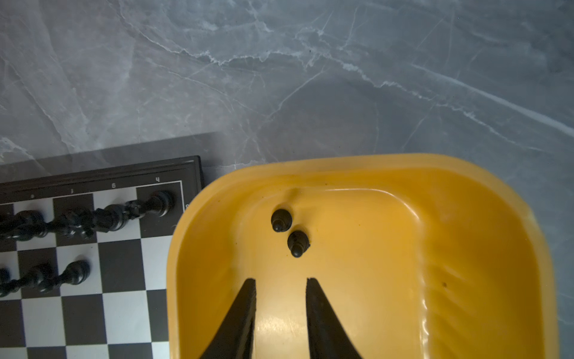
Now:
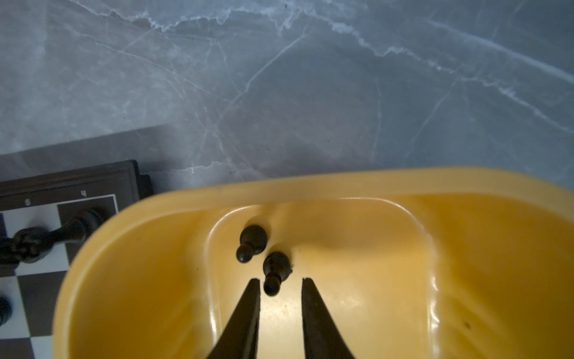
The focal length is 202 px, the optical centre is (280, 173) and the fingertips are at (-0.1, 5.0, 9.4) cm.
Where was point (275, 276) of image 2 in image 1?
[300, 244]
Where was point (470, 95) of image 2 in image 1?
[442, 116]
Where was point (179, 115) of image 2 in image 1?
[228, 125]
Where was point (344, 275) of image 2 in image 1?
[351, 249]
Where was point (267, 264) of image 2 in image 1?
[291, 238]
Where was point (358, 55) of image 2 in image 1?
[361, 86]
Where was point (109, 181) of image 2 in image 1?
[178, 170]
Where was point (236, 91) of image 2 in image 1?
[272, 109]
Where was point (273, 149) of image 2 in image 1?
[297, 152]
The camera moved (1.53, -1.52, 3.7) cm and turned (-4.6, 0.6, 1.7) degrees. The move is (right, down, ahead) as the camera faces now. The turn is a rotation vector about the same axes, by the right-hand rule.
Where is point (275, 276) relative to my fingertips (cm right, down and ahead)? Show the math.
In image 1: (300, 244)
Lens distortion: small
Corrected for the turn = (300, 244) rotated by (4.6, -0.6, -1.7) degrees = (299, 226)
Disparity in y = 226 - 276 = -50 px
Pixels from centre = 226 - 173 = 53 px
Depth = (focal length * move down - pixels from centre * move ahead) / disparity = (202 * (-1.52) - 53 * 3.7) / (-50) = (-307.04 - 196.1) / (-50) = -503.14 / (-50) = 10.1 cm
Right of the camera: about -0.2 cm
Down from the camera: about 4.8 cm
Offset = (right, down, depth) - fingertips = (-0.2, 4.8, 10.1) - (-0.1, 5.0, 9.4) = (-0.1, -0.2, 0.7) cm
Is that point where the fingertips would close? maybe
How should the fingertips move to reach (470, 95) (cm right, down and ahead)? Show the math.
In image 1: (442, 116)
Lens distortion: small
Corrected for the turn = (442, 116) rotated by (4.6, -0.6, -1.7) degrees = (441, 94)
Disparity in x = 441 - 470 = -29 px
Pixels from centre = 441 - 280 = 161 px
Depth = (focal length * move right - pixels from centre * move ahead) / disparity = (202 * 1.53 - 161 * 3.7) / (-29) = (309.06 - 595.7) / (-29) = -286.64 / (-29) = 9.9 cm
Right of the camera: about 9.4 cm
Down from the camera: about -3.6 cm
Offset = (right, down, depth) - fingertips = (9.4, -3.6, 9.9) - (-0.1, 5.0, 9.4) = (9.5, -8.6, 0.5) cm
Is that point where the fingertips would close? no
